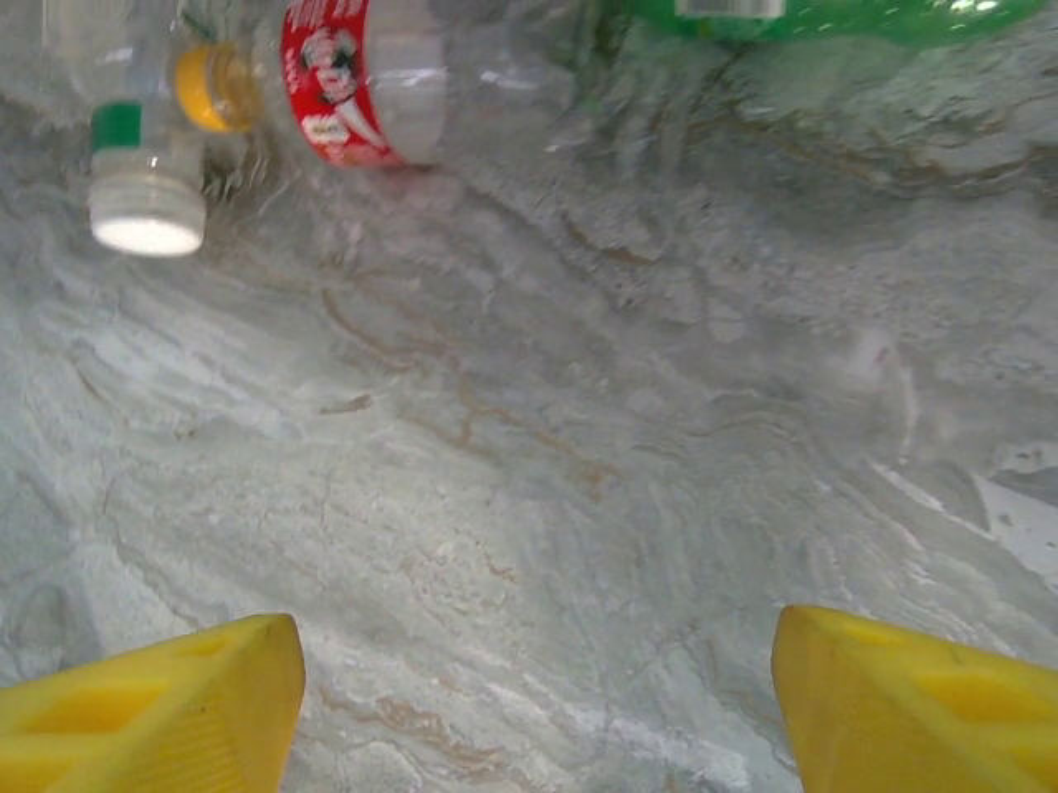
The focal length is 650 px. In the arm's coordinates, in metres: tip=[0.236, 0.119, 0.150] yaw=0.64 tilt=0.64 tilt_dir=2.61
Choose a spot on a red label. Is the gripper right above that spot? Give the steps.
Red label: at (321, 42)
Spot straight below the gripper: (647, 549)
Gap right in the image: about -0.088 m
Gap up in the image: about 0.164 m
Image right, in the arm's axes = (cos(yaw), sin(yaw)) = (cos(0.64), sin(0.64)) = (0.802, 0.597)
Image up, in the arm's axes = (-sin(yaw), cos(yaw)) = (-0.597, 0.802)
Move = gap right * image right + gap up * image up = -0.088 * (0.802, 0.597) + 0.164 * (-0.597, 0.802) = (-0.168, 0.079) m
Target = tip + move = (0.236, 0.119) + (-0.168, 0.079) = (0.068, 0.198) m
Distance to move = sqrt((-0.168)^2 + 0.079^2) = 0.186 m
Lined up (within 0.02 m)? 0.186 >= 0.02, so no
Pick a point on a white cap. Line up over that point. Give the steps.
White cap: at (144, 213)
Spot straight below the gripper: (647, 549)
Gap right in the image: about -0.178 m
Gap up in the image: about 0.128 m
Image right, in the arm's axes = (cos(yaw), sin(yaw)) = (cos(0.64), sin(0.64)) = (0.802, 0.597)
Image up, in the arm's axes = (-sin(yaw), cos(yaw)) = (-0.597, 0.802)
Move = gap right * image right + gap up * image up = -0.178 * (0.802, 0.597) + 0.128 * (-0.597, 0.802) = (-0.219, -0.004) m
Target = tip + move = (0.236, 0.119) + (-0.219, -0.004) = (0.017, 0.115) m
Distance to move = sqrt((-0.219)^2 + (-0.004)^2) = 0.219 m
Already lined up (within 0.02 m)? 0.219 >= 0.02, so no
